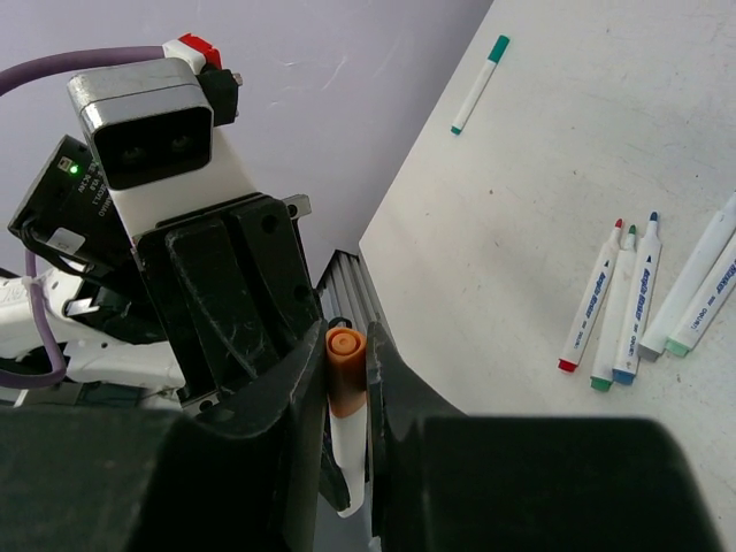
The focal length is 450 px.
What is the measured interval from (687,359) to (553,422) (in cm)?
27.3

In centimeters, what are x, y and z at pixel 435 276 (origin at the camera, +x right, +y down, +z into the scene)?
(7.6, -0.7, 51.3)

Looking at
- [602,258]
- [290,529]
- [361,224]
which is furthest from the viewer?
[361,224]

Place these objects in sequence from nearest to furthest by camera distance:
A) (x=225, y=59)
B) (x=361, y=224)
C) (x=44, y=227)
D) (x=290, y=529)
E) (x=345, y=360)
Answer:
1. (x=290, y=529)
2. (x=345, y=360)
3. (x=44, y=227)
4. (x=225, y=59)
5. (x=361, y=224)

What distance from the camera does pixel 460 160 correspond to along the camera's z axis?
0.545m

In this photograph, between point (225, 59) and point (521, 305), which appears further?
point (225, 59)

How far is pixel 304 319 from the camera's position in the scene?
0.188 m

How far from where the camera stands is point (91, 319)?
11.92 inches

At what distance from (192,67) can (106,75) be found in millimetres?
34

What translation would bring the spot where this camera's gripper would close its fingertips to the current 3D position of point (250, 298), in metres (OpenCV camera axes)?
(-0.042, -0.010, 0.033)

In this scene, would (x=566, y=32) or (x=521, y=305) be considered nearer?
(x=521, y=305)

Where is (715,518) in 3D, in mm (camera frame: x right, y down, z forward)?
(168, 114, 216)

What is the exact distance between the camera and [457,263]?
1.585 ft

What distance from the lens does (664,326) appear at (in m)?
0.257

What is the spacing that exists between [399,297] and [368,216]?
25.8 centimetres

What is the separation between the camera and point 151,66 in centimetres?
15.6

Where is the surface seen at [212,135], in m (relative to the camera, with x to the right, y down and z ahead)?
(-0.061, -0.057, 0.175)

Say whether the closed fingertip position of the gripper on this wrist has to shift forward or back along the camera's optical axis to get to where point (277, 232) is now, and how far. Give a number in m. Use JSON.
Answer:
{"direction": "forward", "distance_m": 0.038}

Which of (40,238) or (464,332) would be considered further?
(464,332)

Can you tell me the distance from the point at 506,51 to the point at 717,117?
1.015ft

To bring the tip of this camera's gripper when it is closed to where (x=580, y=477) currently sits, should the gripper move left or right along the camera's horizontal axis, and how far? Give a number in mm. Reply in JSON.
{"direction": "right", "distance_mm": 21}

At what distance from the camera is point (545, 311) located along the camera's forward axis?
35.2 centimetres

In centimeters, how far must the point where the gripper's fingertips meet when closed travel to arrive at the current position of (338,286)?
63.5

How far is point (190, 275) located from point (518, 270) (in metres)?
0.299

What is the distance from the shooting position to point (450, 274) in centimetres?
48.8

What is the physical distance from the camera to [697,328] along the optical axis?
24.3 centimetres

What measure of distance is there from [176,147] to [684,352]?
0.907 ft
